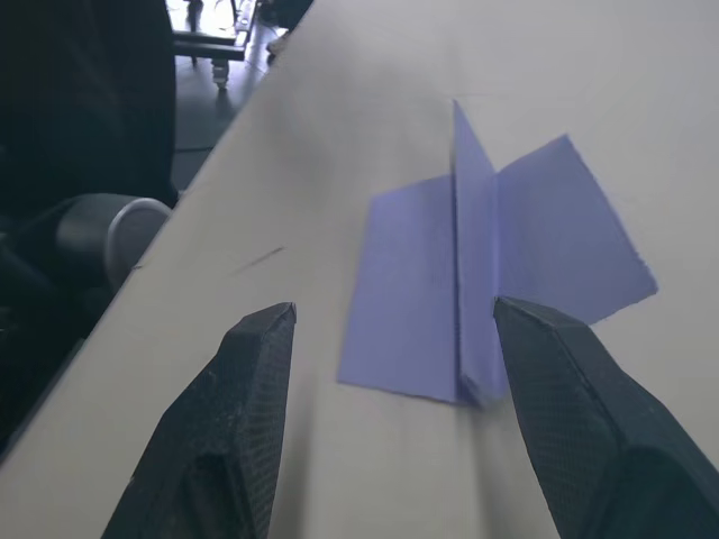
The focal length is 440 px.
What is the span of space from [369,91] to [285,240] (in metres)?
0.122

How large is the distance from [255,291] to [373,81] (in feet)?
0.529

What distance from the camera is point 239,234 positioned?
171 mm

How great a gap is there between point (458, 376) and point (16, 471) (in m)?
0.127

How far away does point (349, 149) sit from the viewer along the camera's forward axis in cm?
21.1

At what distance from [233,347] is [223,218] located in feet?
0.353

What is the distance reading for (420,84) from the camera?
262mm

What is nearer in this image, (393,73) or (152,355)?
(152,355)

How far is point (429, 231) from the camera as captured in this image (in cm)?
18.3

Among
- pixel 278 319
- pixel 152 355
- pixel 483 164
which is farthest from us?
pixel 483 164

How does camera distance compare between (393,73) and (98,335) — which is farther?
(393,73)

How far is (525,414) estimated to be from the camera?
3.55 inches

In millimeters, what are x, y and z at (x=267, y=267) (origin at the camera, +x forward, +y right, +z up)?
(162, -34, -1)

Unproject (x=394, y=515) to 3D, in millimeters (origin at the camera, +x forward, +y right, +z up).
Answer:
(118, 10, -67)

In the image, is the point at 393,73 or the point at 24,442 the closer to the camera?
the point at 24,442

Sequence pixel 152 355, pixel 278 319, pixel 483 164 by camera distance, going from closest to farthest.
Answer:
pixel 278 319
pixel 152 355
pixel 483 164

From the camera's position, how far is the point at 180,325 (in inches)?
5.71

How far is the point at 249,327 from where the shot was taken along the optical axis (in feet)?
0.283

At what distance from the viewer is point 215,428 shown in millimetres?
63

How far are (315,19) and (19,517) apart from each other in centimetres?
30.3

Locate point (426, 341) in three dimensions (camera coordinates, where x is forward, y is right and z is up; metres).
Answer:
(0.151, 0.023, -0.026)

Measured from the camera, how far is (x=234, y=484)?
0.063 metres
